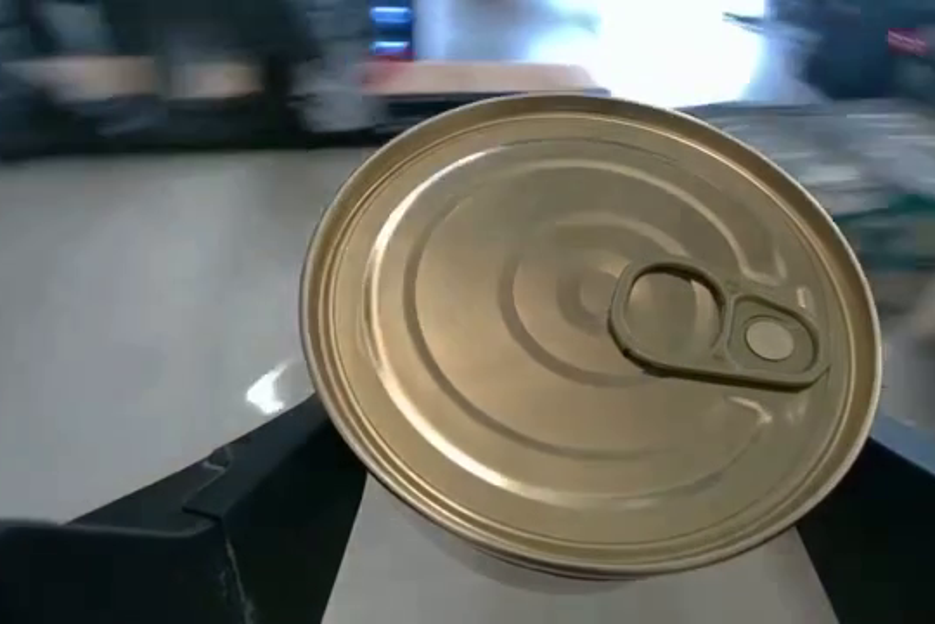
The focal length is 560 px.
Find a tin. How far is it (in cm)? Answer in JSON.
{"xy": [591, 321], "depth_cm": 8.6}
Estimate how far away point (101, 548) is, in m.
0.043
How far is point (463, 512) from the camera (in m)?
0.072
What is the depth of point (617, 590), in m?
0.309
